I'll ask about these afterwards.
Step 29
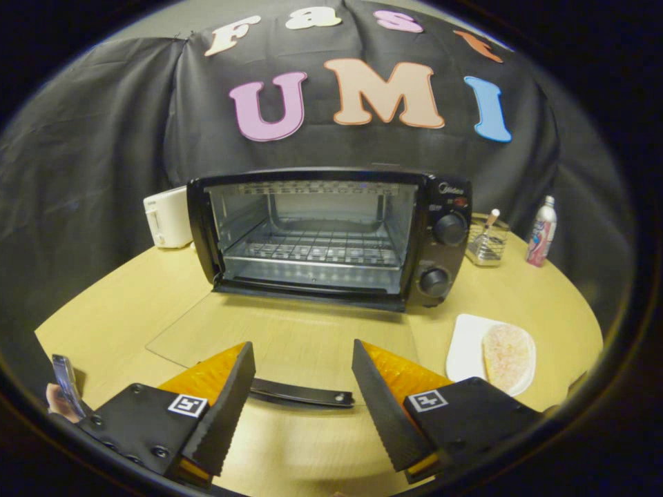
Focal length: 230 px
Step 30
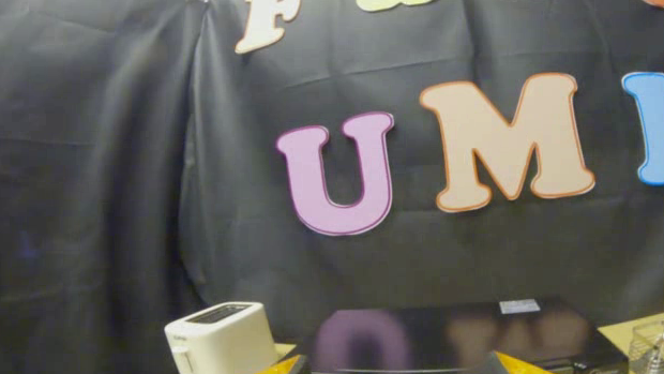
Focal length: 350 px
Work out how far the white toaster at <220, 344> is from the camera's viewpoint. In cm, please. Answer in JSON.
{"value_cm": 54.5}
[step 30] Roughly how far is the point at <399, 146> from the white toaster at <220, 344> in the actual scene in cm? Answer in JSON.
{"value_cm": 60.8}
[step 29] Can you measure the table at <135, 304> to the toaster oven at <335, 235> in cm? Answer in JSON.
{"value_cm": 43.6}
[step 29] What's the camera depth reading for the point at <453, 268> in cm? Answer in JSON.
{"value_cm": 26.4}
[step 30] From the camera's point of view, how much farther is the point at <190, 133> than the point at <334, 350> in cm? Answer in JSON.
{"value_cm": 74.7}
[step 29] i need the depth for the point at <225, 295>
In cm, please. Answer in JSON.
{"value_cm": 33.1}
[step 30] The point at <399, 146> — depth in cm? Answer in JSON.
{"value_cm": 79.1}
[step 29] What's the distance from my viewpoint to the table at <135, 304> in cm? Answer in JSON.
{"value_cm": 28.7}
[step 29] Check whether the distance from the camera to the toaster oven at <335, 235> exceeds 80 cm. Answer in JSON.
{"value": false}
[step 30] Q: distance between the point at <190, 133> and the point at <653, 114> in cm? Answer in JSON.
{"value_cm": 131.9}
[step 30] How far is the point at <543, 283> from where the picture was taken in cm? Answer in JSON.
{"value_cm": 63.9}
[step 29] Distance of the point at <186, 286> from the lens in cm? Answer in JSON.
{"value_cm": 35.7}
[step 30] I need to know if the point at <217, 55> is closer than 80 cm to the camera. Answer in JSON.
{"value": false}
